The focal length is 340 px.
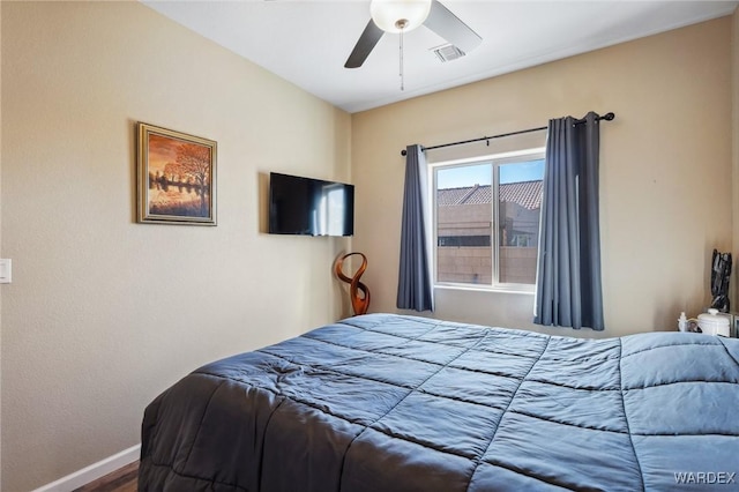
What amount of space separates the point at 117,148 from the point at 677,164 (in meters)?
3.59

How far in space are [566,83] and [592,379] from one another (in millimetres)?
2362

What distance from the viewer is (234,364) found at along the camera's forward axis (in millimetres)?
1503

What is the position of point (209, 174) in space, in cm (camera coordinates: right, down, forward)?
(-116, -51, 248)

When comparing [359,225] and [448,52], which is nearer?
[448,52]

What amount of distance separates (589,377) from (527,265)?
5.67 ft

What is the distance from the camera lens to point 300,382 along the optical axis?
133cm

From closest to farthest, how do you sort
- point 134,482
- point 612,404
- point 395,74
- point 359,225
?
point 612,404
point 134,482
point 395,74
point 359,225

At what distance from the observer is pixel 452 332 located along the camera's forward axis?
6.75ft

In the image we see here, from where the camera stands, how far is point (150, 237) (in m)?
2.18

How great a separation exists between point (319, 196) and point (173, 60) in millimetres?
1508

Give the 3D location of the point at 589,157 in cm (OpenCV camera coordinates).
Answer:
(161, -65, 252)

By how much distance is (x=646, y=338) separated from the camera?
1619 mm

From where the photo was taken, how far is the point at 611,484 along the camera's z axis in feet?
2.48

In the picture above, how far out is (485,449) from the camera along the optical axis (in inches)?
35.8

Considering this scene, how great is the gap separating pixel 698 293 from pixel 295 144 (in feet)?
10.8

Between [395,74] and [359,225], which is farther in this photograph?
[359,225]

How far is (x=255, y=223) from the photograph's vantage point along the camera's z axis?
9.40 ft

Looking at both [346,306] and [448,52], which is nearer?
[448,52]

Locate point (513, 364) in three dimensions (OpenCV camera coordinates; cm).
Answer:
(63, 52, 151)

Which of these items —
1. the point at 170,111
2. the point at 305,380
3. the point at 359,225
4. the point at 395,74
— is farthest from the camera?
the point at 359,225

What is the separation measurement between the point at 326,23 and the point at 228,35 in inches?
28.8

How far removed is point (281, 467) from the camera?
105cm
